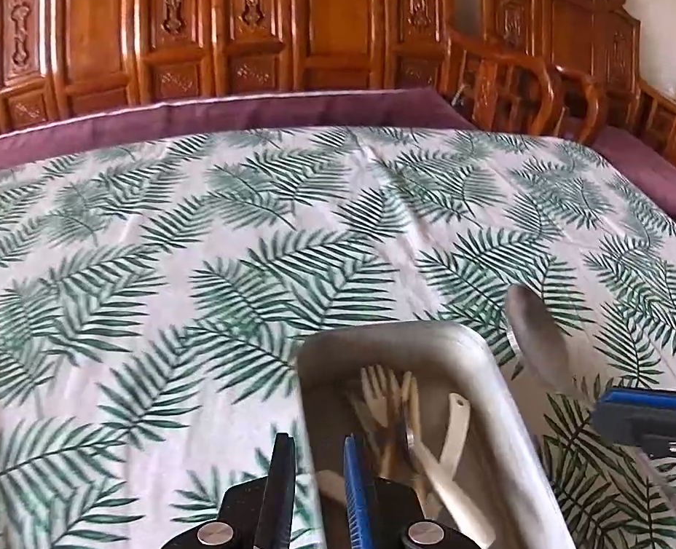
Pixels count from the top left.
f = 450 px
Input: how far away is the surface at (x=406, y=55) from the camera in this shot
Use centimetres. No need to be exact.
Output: approx. 124 centimetres
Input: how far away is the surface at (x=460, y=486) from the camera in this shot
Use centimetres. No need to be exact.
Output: approx. 25 centimetres
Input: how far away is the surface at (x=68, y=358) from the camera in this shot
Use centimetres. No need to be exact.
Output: approx. 30 centimetres
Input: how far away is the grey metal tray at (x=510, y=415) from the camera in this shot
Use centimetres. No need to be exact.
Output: approx. 24 centimetres
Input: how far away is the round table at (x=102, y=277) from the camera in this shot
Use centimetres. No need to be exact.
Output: approx. 38 centimetres
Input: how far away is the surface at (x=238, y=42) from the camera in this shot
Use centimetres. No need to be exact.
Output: approx. 115 centimetres
